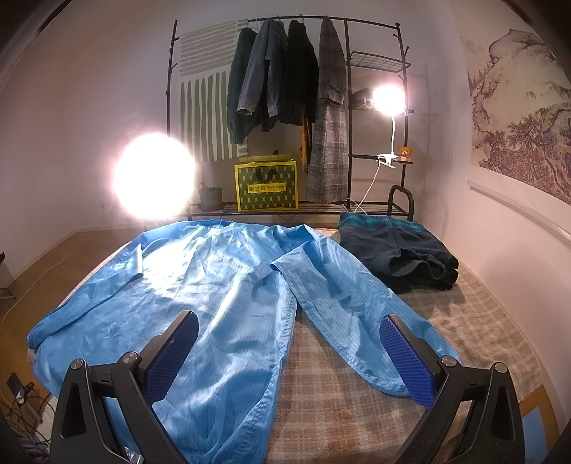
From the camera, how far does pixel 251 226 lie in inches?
27.44

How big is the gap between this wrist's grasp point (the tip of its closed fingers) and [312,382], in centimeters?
20.0

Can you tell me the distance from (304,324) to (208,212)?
112.9cm

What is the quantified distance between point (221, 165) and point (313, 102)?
26.08 inches

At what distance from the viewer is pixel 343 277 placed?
0.449 m

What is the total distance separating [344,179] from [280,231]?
627mm

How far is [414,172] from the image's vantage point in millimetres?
1438

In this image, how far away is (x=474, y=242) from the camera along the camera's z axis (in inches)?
35.40

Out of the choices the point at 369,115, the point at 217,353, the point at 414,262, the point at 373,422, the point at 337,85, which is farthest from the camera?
the point at 369,115

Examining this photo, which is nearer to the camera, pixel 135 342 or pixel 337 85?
pixel 135 342

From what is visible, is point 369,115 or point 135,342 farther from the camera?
point 369,115

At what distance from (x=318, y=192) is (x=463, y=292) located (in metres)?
0.774

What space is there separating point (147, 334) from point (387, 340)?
0.385 metres

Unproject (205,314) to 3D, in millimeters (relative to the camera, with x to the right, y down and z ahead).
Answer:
(-148, 121, 368)

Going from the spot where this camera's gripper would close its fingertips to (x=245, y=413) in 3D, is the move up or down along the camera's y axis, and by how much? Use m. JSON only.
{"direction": "down", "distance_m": 0.165}

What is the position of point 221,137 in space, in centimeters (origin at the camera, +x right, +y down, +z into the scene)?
(-37.5, -62.3, 109.9)

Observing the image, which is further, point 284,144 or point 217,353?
point 284,144

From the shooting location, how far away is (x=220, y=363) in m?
0.278

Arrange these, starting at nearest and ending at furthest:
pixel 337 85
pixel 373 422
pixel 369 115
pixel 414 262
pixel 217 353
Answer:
pixel 373 422
pixel 217 353
pixel 414 262
pixel 337 85
pixel 369 115

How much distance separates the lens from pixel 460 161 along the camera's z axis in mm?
955

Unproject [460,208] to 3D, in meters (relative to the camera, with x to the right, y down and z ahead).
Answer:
(1.054, -0.237, 1.019)

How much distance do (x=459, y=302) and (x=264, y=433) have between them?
454mm

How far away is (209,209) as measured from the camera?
1302 millimetres

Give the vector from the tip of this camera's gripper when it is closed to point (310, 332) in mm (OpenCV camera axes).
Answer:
(37, 104, 216)

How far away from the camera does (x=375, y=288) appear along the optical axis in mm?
377

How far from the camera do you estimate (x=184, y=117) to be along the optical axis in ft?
3.424

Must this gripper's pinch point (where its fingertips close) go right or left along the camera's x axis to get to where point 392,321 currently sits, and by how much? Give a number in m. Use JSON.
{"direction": "right", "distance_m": 0.053}
